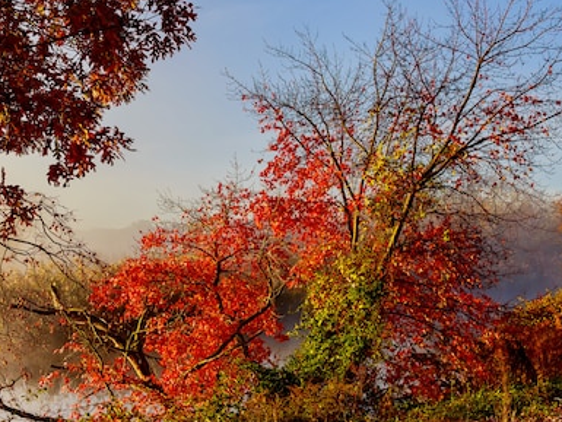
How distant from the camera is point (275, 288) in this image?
38.4 feet

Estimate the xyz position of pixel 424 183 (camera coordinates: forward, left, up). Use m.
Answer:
(11.13, -2.36, 0.46)

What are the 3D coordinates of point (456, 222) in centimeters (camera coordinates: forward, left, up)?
(1151, -297, -20)

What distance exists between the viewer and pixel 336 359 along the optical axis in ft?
35.2

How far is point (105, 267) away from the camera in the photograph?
8.94m

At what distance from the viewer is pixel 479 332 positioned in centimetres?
1219

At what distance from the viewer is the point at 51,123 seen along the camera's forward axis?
548 cm

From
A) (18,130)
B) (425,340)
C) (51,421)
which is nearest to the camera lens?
(18,130)

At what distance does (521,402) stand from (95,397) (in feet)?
35.3

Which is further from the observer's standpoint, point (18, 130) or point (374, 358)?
point (374, 358)

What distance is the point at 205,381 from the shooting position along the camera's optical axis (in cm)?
1080

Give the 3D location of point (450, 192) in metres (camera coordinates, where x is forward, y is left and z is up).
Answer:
(11.29, -2.82, 0.32)

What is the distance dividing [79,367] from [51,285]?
7.87 feet

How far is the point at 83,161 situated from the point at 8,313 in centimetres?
548

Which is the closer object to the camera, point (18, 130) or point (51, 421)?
point (18, 130)

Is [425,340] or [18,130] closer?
[18,130]

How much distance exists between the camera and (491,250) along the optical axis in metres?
11.6

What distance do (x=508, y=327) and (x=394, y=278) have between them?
9.20 feet

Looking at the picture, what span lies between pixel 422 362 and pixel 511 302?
2467mm

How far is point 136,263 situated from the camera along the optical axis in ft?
36.8

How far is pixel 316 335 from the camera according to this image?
35.8 ft

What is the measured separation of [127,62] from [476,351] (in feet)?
28.3

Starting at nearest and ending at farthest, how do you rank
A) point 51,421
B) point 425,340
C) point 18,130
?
1. point 18,130
2. point 51,421
3. point 425,340
